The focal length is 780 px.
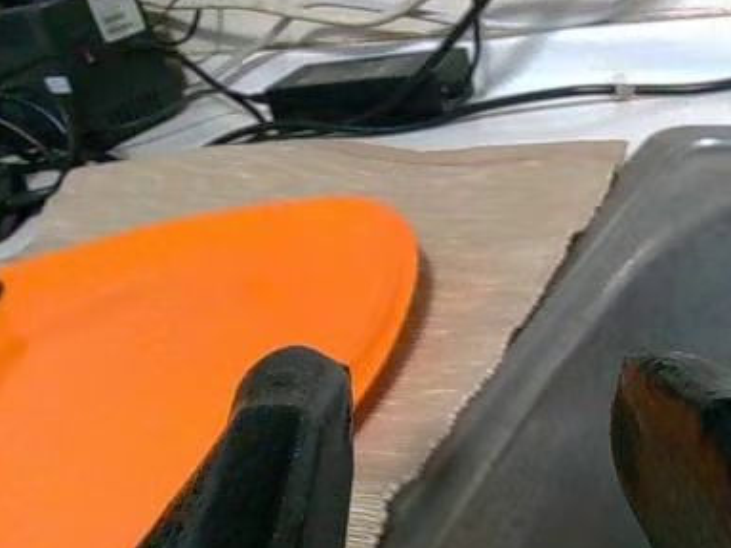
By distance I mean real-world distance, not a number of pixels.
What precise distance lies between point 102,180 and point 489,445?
14.09 inches

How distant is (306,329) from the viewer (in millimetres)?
301

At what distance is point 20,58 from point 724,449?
643 millimetres

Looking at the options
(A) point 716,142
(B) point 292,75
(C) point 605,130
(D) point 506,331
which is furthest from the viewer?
(B) point 292,75

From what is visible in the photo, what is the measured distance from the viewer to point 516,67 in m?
0.489

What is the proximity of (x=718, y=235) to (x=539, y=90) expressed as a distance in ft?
0.632

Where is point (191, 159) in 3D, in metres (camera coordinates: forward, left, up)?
(0.489, 0.107, 0.071)

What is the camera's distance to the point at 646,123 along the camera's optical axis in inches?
15.90

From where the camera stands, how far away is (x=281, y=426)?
78 millimetres

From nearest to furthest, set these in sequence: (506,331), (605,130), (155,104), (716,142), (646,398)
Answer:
(646,398), (506,331), (716,142), (605,130), (155,104)

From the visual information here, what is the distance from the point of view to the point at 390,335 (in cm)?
25.8

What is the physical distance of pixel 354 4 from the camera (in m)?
0.554

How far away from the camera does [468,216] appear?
0.347 meters

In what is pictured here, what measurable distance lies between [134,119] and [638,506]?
61.2cm

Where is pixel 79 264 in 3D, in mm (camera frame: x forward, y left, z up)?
(376, 136, 4)

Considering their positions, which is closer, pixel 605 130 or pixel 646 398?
pixel 646 398

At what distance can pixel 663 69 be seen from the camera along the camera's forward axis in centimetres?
42.9

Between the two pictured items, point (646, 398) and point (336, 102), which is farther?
point (336, 102)

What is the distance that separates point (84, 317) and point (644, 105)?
0.313 meters

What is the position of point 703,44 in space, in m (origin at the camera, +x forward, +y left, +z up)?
(0.416, -0.188, 0.127)

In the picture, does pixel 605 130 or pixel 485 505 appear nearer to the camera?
pixel 485 505

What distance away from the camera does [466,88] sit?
1.588ft

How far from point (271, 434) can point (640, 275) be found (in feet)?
0.805
